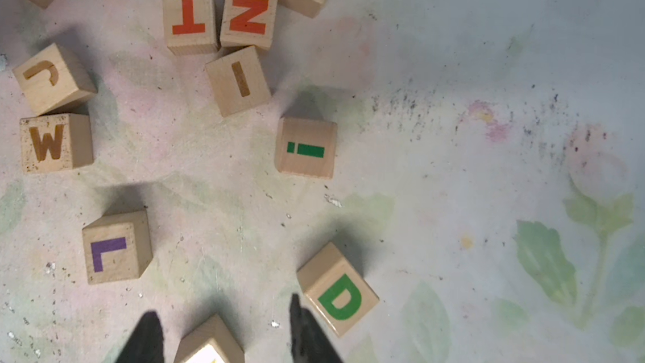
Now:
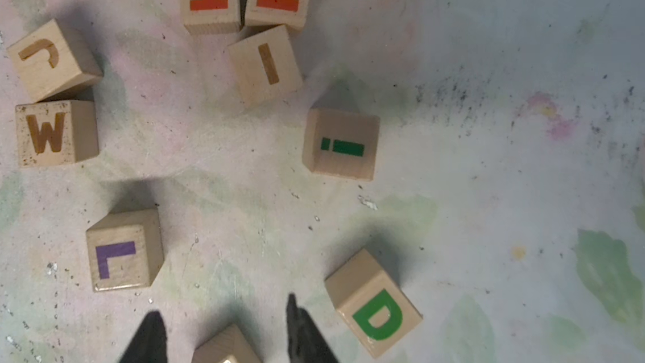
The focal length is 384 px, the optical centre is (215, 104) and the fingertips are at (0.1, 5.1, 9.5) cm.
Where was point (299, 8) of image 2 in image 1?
[266, 31]
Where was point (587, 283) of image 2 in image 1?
[527, 268]
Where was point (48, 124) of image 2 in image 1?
[48, 135]
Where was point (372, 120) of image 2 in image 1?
[330, 126]
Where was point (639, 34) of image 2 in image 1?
[560, 50]
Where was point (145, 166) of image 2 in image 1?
[135, 172]
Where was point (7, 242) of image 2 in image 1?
[10, 244]
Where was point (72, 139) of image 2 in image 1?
[70, 148]
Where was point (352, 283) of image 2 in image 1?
[318, 270]
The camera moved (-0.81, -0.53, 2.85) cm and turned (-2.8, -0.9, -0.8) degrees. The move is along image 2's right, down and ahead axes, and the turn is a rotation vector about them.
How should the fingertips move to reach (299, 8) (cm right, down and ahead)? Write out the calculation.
Match in image 1: (266, 31)
Lens distortion: small
With the camera's turn undone = (266, 31) rotated by (2.8, 0.9, 0.8) degrees = (274, 12)
Disparity in x = 274 - 299 = -25 px
Pixels from centre = 274 - 215 = 59 px
Depth = (focal length × move right - pixels from centre × move ahead) / disparity = (384 × (-0.81) - 59 × 2.85) / (-25) = (-311.04 - 168.15) / (-25) = -479.19 / (-25) = 19.2 cm
Right of the camera ≈ 4.2 cm
Down from the camera ≈ -4.5 cm
From the fingertips = (right, down, depth) - fingertips = (4.2, -4.5, 19.2) - (0.1, 5.1, 9.5) = (4.1, -9.6, 9.7) cm
If I closed now, would that point be between the fingertips? no
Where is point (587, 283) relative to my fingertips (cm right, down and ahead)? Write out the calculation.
Match in image 1: (527, 268)
Lens distortion: small
With the camera's turn undone = (527, 268) rotated by (2.8, 0.9, 0.8) degrees = (529, 252)
Disparity in x = 529 - 587 = -58 px
Pixels from centre = 529 - 215 = 314 px
Depth = (focal length × move right - pixels from centre × move ahead) / disparity = (384 × (-0.81) - 314 × 2.85) / (-58) = (-311.04 - 894.9) / (-58) = -1205.94 / (-58) = 20.8 cm
Right of the camera ≈ 20.2 cm
Down from the camera ≈ 9.1 cm
From the fingertips = (right, down, depth) - fingertips = (20.2, 9.1, 20.8) - (0.1, 5.1, 9.5) = (20.1, 4.0, 11.3) cm
If I closed now, would that point be between the fingertips? no
